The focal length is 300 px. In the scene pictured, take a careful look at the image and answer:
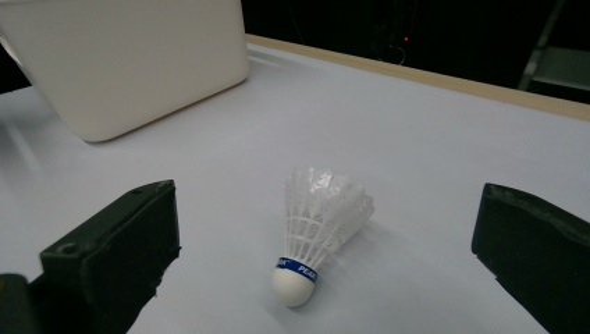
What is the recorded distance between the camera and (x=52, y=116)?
40.8 cm

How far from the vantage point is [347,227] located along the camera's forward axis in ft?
0.606

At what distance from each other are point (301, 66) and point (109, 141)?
0.961 feet

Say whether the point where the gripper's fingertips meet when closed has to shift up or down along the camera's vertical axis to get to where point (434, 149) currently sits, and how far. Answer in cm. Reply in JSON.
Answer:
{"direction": "up", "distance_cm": 2.3}

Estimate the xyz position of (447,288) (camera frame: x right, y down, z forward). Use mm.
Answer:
(91, 73, 180)

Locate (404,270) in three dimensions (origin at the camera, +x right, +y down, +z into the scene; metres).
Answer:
(0.070, 0.066, 0.192)

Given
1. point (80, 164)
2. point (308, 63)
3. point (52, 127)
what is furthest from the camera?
point (308, 63)

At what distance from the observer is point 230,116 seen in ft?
1.215

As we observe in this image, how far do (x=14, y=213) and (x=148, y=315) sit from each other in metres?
0.181

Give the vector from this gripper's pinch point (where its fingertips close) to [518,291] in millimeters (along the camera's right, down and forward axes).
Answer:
(45, 23, -41)

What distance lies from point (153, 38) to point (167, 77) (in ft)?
0.146

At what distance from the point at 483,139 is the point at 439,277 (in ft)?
0.565

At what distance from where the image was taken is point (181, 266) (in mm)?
207

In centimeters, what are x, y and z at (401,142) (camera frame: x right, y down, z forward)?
(10.6, -2.4, 30.0)

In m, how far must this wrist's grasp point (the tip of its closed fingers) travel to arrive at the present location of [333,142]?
0.202

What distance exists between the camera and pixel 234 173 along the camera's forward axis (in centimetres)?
28.3

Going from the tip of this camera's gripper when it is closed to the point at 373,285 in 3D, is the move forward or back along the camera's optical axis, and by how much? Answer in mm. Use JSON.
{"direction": "forward", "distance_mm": 74}

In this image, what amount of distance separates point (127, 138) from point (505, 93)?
0.449m

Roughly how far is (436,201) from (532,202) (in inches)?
7.00

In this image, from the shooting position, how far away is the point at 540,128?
0.300 meters

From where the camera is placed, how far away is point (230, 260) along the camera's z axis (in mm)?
208

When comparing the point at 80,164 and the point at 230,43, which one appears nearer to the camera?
the point at 80,164

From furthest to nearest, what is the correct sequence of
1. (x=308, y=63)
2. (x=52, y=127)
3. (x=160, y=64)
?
(x=308, y=63) → (x=52, y=127) → (x=160, y=64)

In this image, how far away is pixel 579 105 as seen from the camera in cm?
32.6

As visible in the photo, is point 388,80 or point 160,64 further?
point 388,80

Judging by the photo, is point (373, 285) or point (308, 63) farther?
point (308, 63)

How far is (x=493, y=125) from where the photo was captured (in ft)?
1.017
